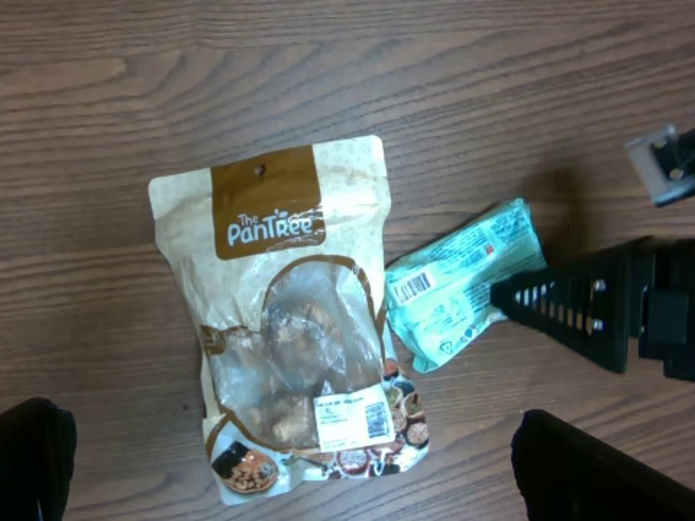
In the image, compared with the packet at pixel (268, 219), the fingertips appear lower.
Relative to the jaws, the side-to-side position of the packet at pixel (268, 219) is 1.4 cm left.
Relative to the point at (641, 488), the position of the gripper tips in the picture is higher.
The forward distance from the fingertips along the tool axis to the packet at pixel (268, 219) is 20.2 cm.
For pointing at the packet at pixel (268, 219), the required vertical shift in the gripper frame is down.
